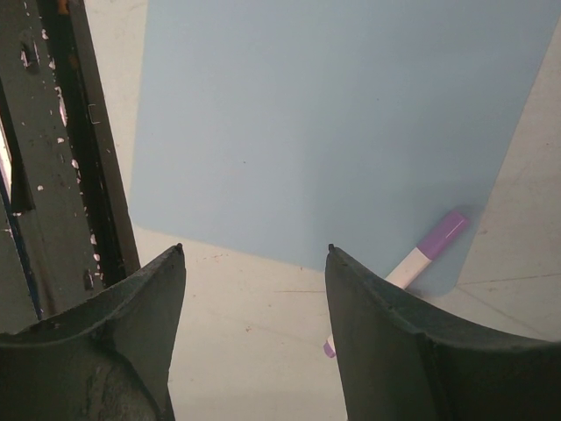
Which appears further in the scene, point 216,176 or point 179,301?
point 216,176

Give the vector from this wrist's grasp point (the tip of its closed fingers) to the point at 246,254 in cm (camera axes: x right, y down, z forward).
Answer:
(-1.2, 1.3, 10.4)

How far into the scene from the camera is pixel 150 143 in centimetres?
23.8

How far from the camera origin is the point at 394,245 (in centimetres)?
24.1

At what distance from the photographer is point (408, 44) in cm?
21.0

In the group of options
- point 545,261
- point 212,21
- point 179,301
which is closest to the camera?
point 179,301

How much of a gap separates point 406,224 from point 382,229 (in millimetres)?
14

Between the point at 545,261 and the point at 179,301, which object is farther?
the point at 545,261

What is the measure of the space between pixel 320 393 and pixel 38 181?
0.821 feet

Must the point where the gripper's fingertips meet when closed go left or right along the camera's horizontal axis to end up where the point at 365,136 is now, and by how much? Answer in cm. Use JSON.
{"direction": "right", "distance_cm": 6.0}

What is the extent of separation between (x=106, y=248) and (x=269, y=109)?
0.495ft

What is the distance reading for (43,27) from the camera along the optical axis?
223mm

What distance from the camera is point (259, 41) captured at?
216mm

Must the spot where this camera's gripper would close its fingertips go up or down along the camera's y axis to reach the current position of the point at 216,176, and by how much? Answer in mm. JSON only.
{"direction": "up", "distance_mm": 38}

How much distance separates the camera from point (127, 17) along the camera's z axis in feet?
0.717

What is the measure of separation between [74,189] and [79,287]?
74mm

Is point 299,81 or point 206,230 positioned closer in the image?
point 299,81

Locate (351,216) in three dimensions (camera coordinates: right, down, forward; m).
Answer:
(0.044, 0.004, 0.239)

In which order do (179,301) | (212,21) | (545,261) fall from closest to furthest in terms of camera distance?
(179,301)
(212,21)
(545,261)

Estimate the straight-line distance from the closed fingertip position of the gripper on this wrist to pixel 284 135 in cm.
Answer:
10.2

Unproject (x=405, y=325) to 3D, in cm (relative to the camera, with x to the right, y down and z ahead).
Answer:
(2.5, 2.3, 7.6)

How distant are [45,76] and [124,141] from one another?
64 mm

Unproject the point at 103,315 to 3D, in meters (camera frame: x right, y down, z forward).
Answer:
(-0.038, 0.023, 0.079)

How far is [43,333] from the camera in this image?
0.218ft

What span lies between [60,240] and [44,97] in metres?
0.098

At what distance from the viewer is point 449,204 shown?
0.231 metres

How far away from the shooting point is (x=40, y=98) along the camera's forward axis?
23.4cm
